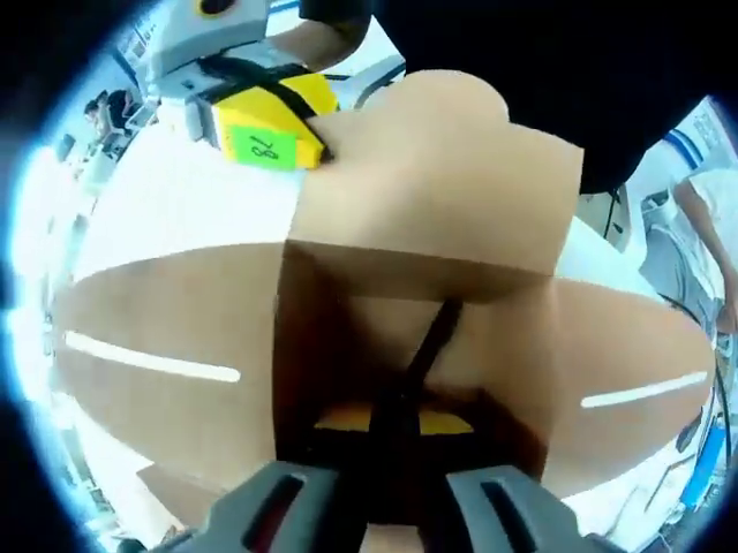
Tell me the distance between the camera and the spot at pixel (442,249).
73 millimeters
please estimate depth for the spot at pixel (301,127)
60 millimeters
Let me know the depth of the spot at pixel (475,194).
64 millimeters
Figure out the depth difference between the spot at pixel (254,179) and the closer spot at pixel (418,201)
112 millimeters
